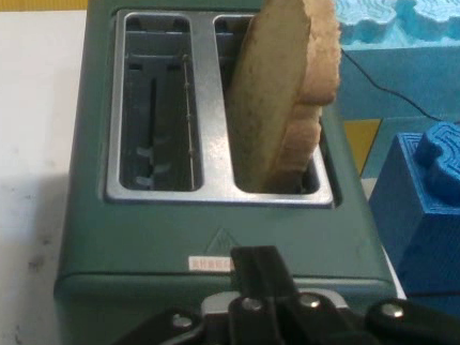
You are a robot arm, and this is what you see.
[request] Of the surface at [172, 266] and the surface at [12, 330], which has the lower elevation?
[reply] The surface at [12, 330].
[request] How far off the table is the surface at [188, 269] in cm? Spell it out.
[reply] Sixteen centimetres.
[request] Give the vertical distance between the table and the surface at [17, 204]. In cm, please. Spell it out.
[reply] Zero centimetres.
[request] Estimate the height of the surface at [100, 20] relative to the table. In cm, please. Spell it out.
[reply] Sixteen centimetres.
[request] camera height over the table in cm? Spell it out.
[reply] Thirty-five centimetres.
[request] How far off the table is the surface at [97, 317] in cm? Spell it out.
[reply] Fourteen centimetres.
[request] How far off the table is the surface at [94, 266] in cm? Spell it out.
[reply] Sixteen centimetres.
